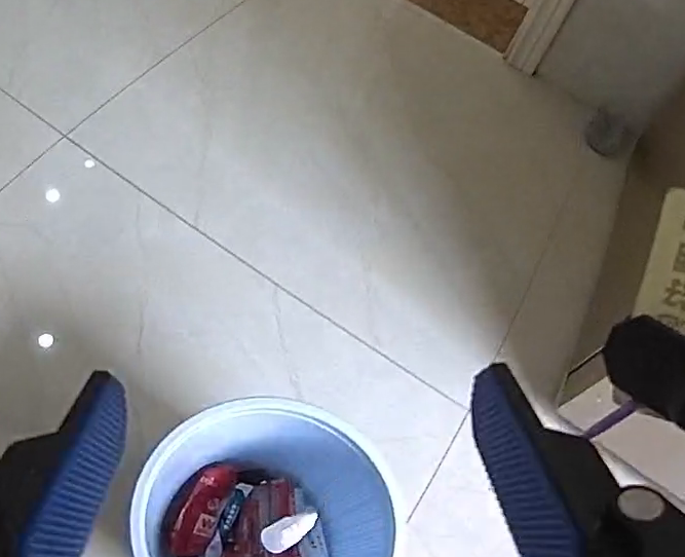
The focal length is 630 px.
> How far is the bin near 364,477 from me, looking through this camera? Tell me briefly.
0.60 m or so.
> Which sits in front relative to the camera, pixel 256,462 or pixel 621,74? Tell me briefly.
Pixel 256,462 is nearer the lens.
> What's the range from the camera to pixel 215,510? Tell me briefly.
Roughly 0.68 m from the viewpoint.
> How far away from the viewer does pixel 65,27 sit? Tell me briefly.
Looks like 1.09 m.
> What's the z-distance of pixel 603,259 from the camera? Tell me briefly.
About 1.12 m from the camera.
